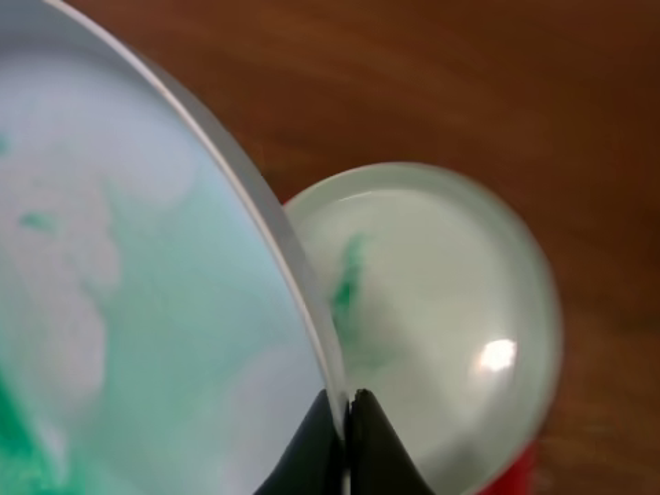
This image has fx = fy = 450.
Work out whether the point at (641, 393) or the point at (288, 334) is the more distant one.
point at (641, 393)

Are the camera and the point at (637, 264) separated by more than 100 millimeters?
Yes

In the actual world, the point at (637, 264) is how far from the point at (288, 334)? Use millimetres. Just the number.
320

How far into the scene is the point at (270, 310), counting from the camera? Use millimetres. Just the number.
103

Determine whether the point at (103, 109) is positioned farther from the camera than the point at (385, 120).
No

